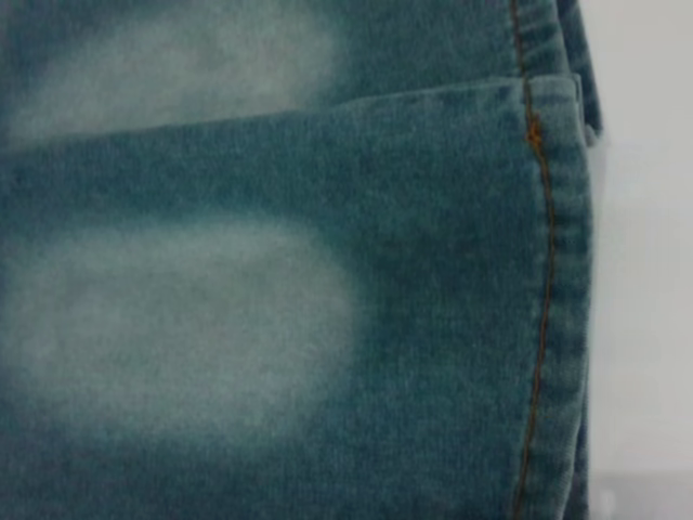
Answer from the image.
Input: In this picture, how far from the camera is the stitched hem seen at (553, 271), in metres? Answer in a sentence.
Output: The stitched hem seen at (553, 271) lies at roughly 0.214 metres from the camera.
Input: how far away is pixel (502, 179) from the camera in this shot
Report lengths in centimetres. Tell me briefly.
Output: The range from the camera to pixel (502, 179) is 21.6 centimetres.
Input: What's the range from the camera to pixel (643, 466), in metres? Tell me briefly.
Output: Pixel (643, 466) sits 0.197 metres from the camera.
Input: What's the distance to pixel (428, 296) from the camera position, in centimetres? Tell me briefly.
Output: In camera coordinates, pixel (428, 296) has a depth of 22.9 centimetres.
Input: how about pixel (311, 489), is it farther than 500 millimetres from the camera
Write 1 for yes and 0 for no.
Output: 0
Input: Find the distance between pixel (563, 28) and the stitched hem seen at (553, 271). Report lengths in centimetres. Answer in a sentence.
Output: The actual distance between pixel (563, 28) and the stitched hem seen at (553, 271) is close to 9.2 centimetres.
